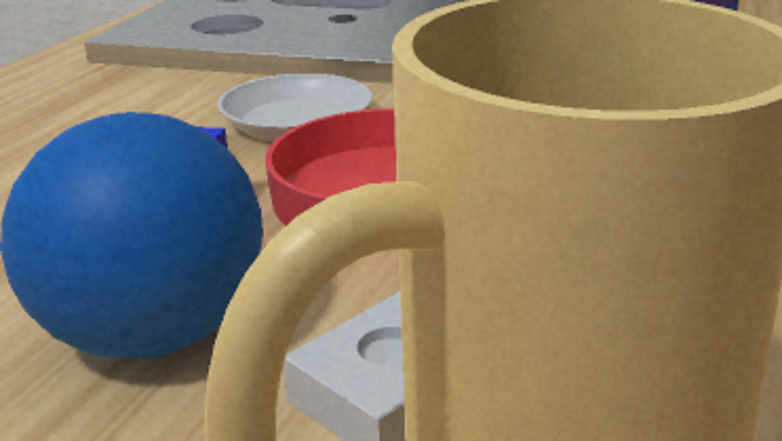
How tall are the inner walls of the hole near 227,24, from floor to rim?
around 0.8 cm

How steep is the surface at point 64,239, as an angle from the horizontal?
around 63°

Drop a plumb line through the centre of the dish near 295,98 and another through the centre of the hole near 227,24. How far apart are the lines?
around 13.2 cm

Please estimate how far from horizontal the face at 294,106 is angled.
around 2°

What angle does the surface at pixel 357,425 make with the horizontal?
around 90°

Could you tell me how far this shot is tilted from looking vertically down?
around 62°

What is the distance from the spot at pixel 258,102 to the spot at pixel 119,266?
around 21.4 cm

